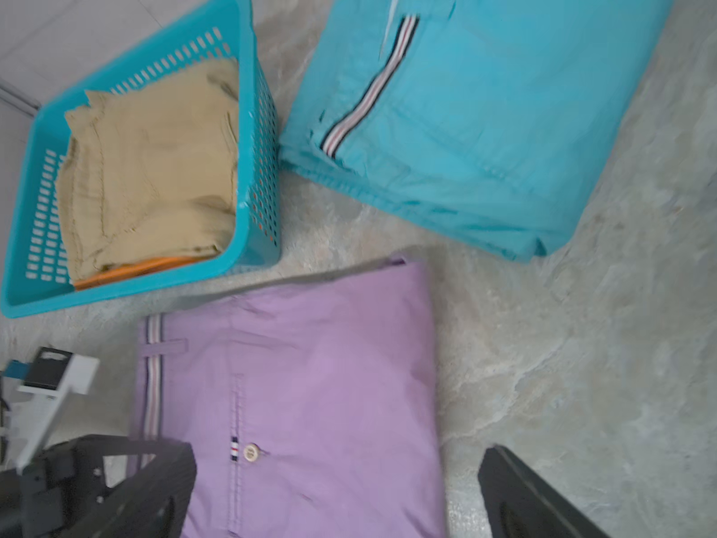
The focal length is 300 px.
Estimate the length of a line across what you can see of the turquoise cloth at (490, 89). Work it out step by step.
Physical span ≈ 29.6 cm
Opposite edges: (327, 23), (614, 140)
Span in pixels = √((614 - 327)² + (140 - 23)²) = 310 px
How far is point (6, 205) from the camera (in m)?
0.631
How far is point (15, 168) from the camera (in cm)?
64.9
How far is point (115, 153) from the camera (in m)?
0.359
